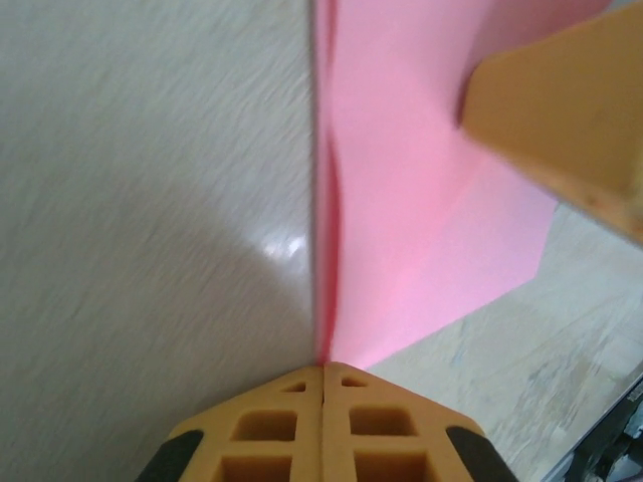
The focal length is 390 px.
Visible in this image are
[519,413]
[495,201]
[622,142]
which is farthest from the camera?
[519,413]

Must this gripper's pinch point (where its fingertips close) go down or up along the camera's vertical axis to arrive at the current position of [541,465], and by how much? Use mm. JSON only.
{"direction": "down", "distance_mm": 118}

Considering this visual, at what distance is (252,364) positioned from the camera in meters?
0.081

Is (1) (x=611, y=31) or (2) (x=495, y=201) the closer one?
(1) (x=611, y=31)

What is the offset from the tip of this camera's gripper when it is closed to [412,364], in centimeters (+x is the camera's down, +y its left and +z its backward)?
(0.3, -2.8, -2.3)

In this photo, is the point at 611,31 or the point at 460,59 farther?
the point at 460,59

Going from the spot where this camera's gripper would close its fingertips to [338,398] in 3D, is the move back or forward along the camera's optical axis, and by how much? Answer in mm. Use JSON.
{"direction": "back", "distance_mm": 21}

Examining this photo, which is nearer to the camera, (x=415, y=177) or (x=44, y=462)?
(x=44, y=462)

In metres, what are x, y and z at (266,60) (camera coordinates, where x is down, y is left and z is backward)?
(-0.027, 0.008, -0.060)

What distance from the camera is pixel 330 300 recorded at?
8.6cm

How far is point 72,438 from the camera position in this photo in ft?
0.209

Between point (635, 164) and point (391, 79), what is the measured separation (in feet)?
0.140

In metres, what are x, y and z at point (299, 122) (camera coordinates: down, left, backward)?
(-0.020, 0.003, -0.067)

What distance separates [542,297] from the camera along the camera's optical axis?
15.6 cm

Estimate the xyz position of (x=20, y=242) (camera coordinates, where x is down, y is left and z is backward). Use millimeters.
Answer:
(1, 38, -50)

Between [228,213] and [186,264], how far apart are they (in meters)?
0.011

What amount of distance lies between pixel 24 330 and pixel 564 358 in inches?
9.13

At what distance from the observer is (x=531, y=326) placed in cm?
16.1

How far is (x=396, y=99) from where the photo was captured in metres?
0.077

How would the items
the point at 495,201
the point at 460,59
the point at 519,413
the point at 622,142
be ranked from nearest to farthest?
the point at 622,142, the point at 460,59, the point at 495,201, the point at 519,413

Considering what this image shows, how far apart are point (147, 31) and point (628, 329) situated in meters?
0.328

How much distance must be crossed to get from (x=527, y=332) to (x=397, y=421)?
116mm

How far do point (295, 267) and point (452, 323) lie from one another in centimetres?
6.8

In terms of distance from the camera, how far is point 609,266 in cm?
19.2

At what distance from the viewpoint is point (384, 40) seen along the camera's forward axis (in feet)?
0.232

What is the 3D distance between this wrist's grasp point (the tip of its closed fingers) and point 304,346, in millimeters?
12

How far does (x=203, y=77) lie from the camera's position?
5.6 centimetres
